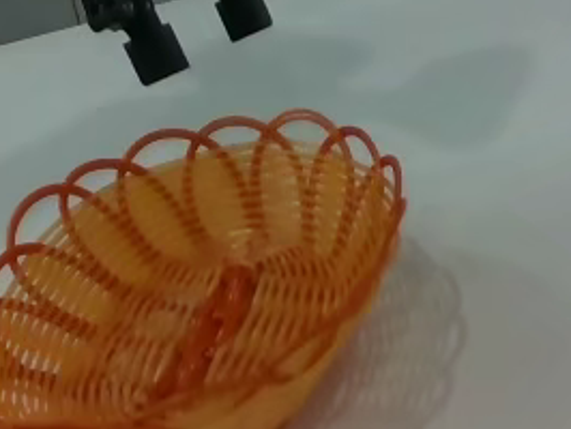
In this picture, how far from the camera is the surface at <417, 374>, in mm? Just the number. 441
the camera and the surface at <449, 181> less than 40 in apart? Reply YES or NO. YES
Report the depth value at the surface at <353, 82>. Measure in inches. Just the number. 25.6
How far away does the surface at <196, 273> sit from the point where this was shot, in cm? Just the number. 49.4
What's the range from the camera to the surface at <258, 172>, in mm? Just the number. 507
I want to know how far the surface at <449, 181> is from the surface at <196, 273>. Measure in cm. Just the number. 12.4
